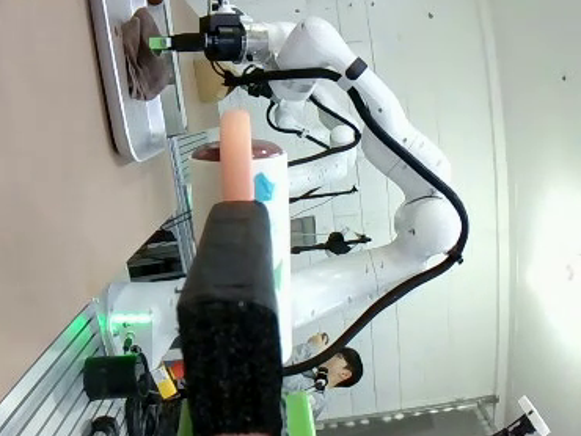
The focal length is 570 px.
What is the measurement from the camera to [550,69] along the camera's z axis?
2.994m

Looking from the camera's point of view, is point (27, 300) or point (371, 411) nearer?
point (27, 300)

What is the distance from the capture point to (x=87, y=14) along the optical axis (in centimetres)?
75.9

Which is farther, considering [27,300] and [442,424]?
[442,424]

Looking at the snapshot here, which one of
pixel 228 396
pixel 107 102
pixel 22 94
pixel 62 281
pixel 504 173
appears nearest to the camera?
pixel 228 396

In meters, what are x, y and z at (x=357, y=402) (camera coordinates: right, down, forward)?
(0.561, 1.492, 4.437)

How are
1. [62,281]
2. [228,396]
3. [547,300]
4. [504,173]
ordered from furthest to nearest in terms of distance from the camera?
1. [504,173]
2. [547,300]
3. [62,281]
4. [228,396]

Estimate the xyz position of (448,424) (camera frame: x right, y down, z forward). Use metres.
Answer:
(1.320, 1.657, 4.317)

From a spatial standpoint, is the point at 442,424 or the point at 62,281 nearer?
the point at 62,281

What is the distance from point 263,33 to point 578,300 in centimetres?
274.0

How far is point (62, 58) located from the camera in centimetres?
64.9

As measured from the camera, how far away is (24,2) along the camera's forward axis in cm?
54.3

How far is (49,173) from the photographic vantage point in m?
0.581

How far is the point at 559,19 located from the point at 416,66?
124.6 cm

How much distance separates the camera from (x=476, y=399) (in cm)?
445.2

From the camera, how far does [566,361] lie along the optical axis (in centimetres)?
314.8

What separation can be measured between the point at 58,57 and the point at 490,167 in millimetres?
3822

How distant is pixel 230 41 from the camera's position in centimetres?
96.5

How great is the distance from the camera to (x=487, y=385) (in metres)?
4.425

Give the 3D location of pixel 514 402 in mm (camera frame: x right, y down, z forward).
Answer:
(1776, 1392, 4045)

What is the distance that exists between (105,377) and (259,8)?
3315mm

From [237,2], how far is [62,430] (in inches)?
136.99

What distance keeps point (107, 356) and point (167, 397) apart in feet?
0.914
